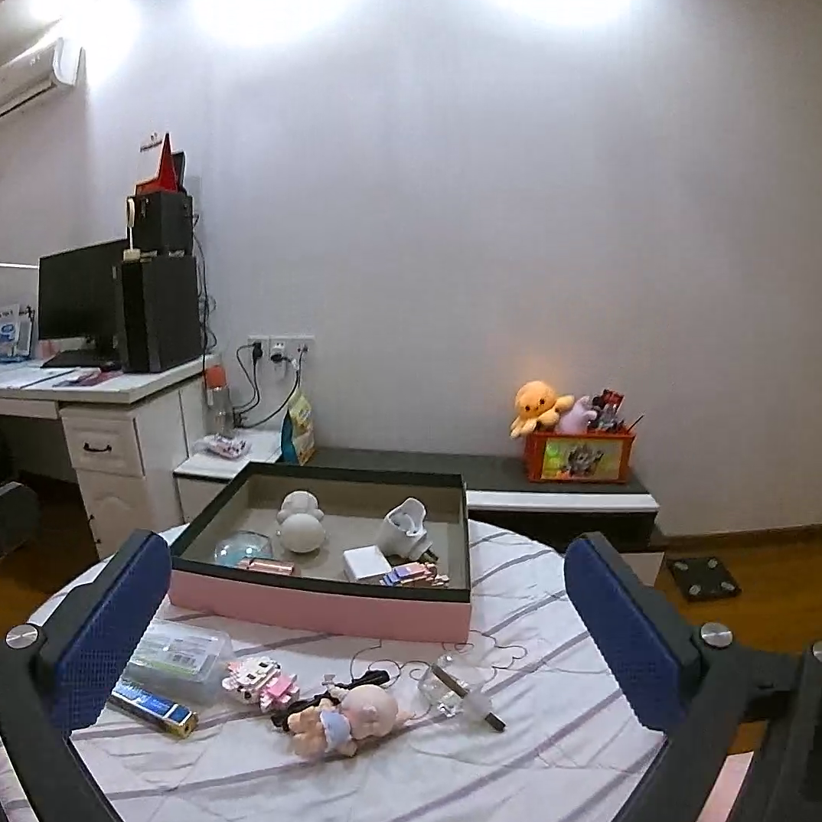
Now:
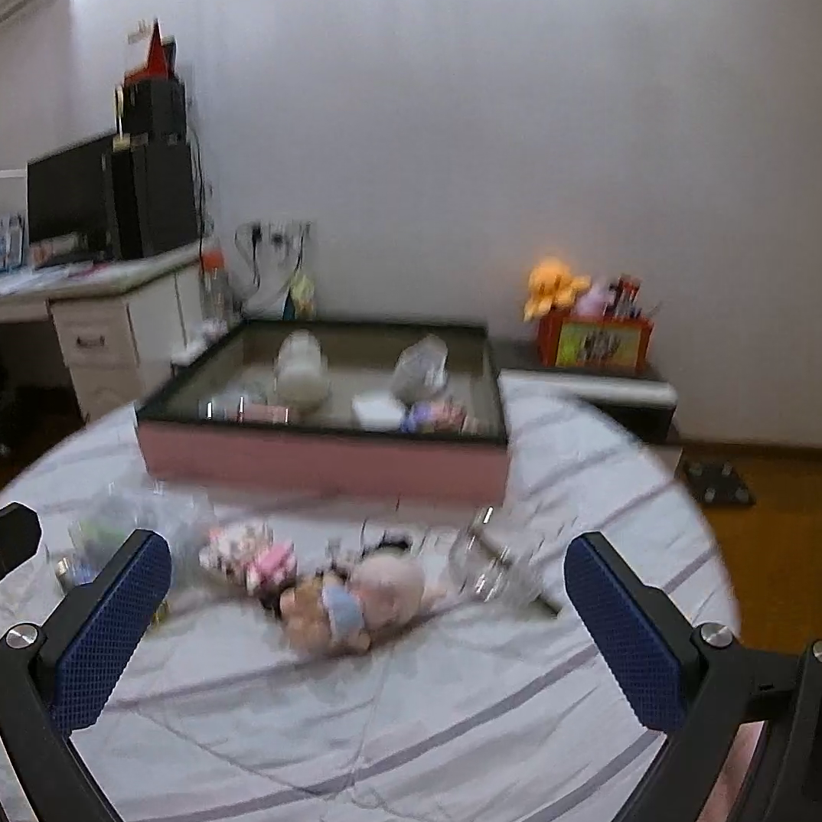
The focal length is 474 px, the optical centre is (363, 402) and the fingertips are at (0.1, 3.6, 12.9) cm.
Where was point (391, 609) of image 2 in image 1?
[372, 727]
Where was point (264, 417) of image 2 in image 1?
[271, 570]
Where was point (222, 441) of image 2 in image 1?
[236, 587]
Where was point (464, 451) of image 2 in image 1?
[435, 599]
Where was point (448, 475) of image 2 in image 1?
[421, 620]
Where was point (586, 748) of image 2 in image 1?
out of view
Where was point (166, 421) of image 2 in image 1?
[189, 567]
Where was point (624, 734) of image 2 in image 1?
[548, 815]
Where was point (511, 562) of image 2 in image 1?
[467, 692]
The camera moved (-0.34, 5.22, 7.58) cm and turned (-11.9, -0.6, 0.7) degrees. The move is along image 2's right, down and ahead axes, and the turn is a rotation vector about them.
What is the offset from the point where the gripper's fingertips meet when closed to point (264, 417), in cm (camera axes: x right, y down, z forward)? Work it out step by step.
Match in image 1: (271, 570)
Lens distortion: too large to triangulate
Estimated depth: about 32.8 cm
Right of the camera: about -7.0 cm
Down from the camera: about 1.0 cm
Offset = (right, down, depth) - fingertips = (-7.0, 1.0, 32.8) - (0.1, 3.6, 12.9) = (-7.1, -2.6, 19.9) cm
Between the fingers? no
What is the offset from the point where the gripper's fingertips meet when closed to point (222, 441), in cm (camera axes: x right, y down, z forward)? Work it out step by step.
Match in image 1: (236, 587)
Lens distortion: too large to triangulate
Estimated depth: about 32.0 cm
Right of the camera: about -9.9 cm
Down from the camera: about 2.7 cm
Offset = (right, down, depth) - fingertips = (-9.9, 2.7, 32.0) - (0.1, 3.6, 12.9) = (-10.0, -0.9, 19.1) cm
Between the fingers? no
